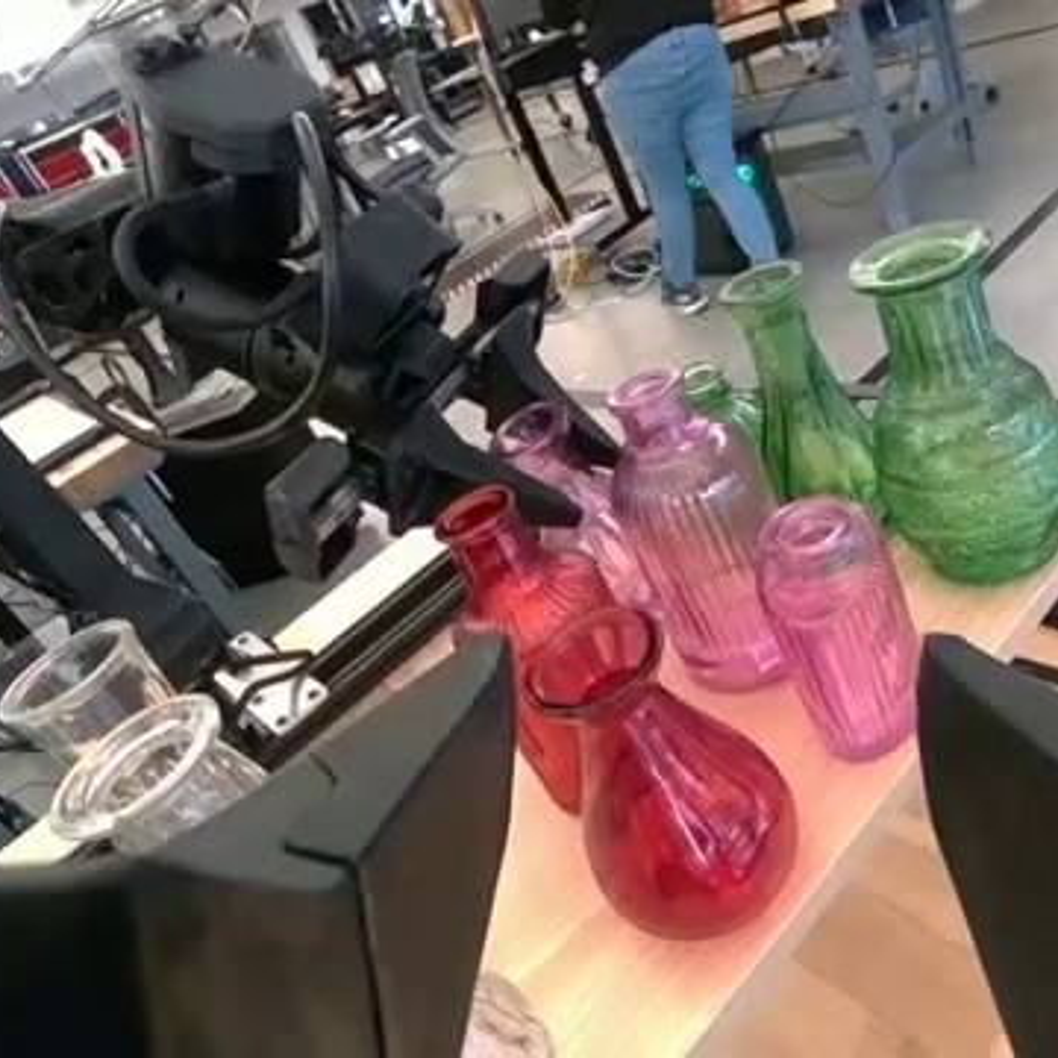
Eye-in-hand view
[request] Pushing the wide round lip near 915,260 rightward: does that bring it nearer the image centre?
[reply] No.
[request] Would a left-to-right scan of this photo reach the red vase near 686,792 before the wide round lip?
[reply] Yes.
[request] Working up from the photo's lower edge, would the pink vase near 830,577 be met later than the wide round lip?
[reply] No.
